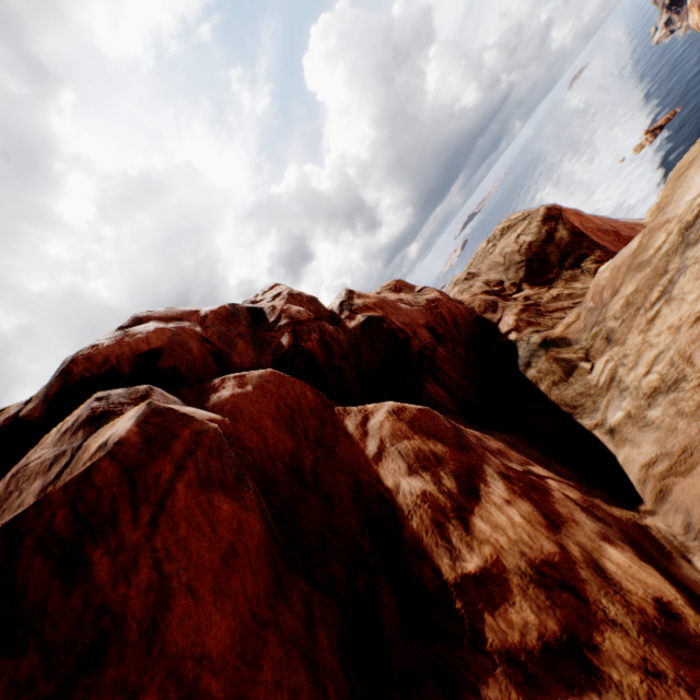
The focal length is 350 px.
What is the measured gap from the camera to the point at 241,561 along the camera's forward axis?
3.45 meters

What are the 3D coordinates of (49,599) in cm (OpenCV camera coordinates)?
(-231, 192, 269)

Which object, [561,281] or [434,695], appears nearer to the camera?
[434,695]

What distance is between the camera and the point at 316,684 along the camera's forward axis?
330 cm

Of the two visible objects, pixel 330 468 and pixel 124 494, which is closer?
pixel 124 494

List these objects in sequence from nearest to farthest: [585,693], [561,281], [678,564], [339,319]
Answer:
[585,693], [678,564], [339,319], [561,281]

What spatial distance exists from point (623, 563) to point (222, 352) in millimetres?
8507

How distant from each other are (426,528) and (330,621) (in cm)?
173

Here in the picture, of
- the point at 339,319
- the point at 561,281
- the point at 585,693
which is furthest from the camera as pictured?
the point at 561,281

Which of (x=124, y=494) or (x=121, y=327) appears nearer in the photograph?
(x=124, y=494)

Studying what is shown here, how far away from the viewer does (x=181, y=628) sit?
2930 mm

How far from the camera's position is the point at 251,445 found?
5.67 meters

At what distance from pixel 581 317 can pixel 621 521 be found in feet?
24.0

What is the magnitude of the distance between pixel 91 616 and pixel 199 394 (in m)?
3.99

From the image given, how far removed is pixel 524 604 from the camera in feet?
12.8

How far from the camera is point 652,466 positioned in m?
6.54

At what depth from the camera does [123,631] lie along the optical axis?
9.05 ft

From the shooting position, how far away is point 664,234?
7.99 m

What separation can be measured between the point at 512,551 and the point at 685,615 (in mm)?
1748

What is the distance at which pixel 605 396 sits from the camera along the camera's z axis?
8.52m

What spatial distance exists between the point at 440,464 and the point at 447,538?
143cm

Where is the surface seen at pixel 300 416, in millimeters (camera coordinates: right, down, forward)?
(-1021, 1358, 7184)

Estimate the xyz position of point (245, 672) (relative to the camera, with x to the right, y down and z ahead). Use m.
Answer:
(-0.90, 2.77, 3.01)
